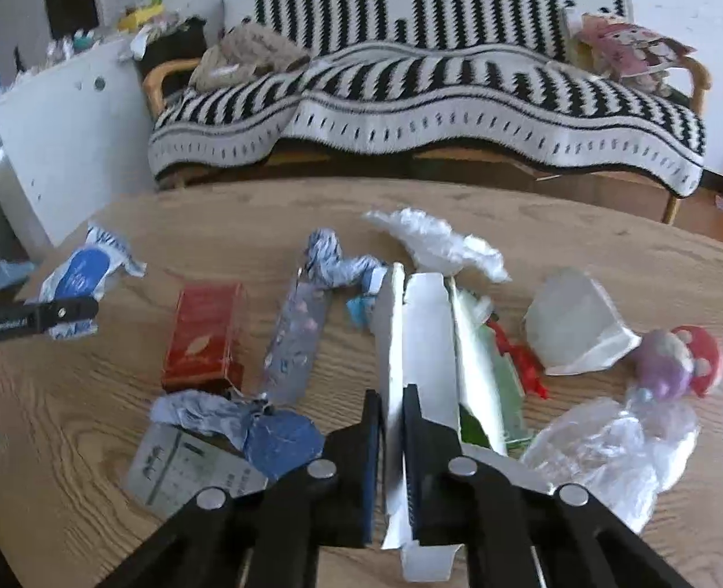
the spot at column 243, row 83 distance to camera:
90.9 cm.
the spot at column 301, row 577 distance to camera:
4.4 cm.
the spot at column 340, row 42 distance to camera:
105.5 cm.
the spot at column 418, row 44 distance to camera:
100.0 cm.
